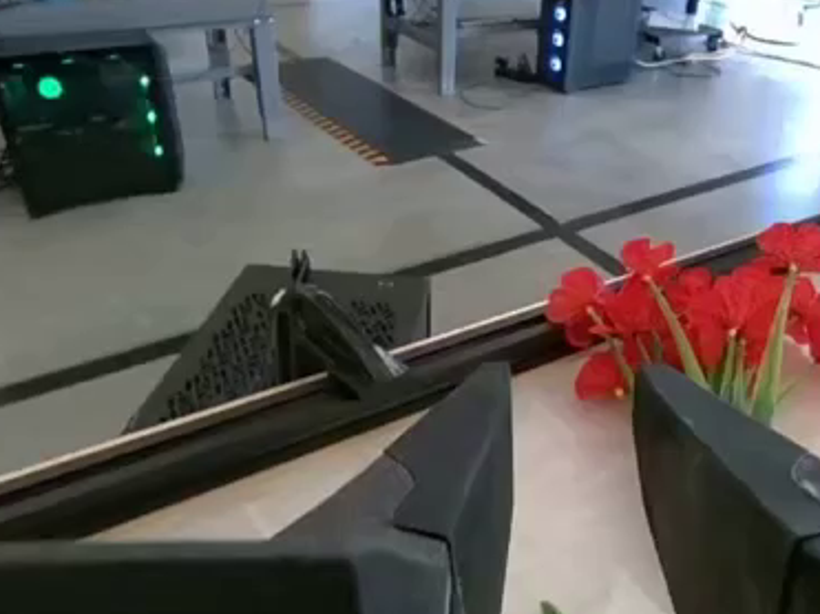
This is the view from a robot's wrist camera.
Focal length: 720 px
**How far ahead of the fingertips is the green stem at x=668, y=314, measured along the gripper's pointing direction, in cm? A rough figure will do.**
About 19 centimeters

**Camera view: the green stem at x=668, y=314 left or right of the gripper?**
Right

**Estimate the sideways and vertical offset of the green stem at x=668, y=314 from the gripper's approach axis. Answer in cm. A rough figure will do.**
Right 6 centimeters and down 7 centimeters

